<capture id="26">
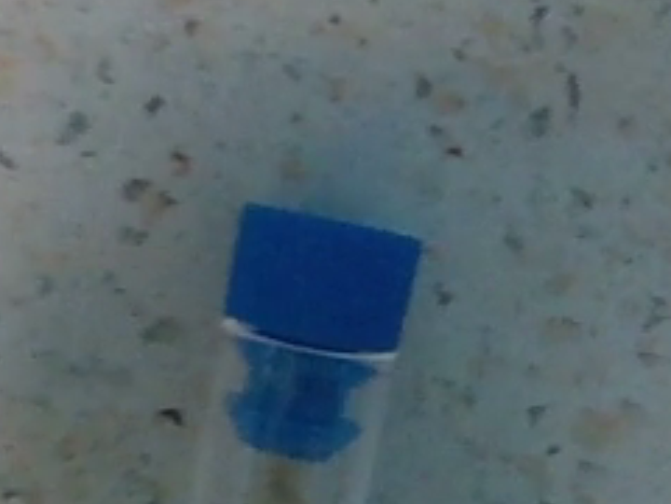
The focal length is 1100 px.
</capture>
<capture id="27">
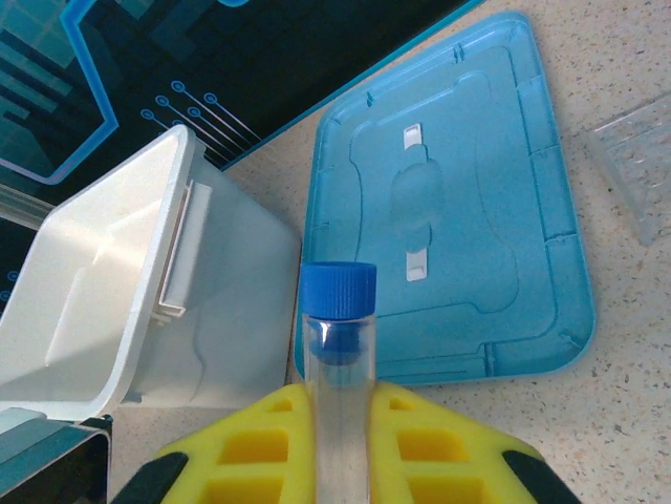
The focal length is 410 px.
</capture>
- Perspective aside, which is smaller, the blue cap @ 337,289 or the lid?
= blue cap
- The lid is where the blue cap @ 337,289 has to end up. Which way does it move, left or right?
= right
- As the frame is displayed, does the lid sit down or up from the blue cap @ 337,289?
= up
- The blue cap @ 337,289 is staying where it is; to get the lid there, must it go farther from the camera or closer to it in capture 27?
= closer
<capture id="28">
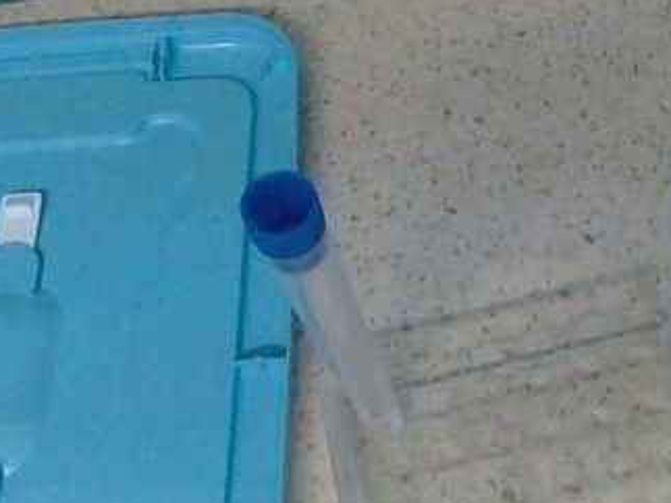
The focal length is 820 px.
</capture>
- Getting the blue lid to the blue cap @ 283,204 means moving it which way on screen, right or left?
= right
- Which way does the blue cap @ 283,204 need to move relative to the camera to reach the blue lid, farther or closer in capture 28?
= farther
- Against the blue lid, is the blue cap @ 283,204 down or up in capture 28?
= up
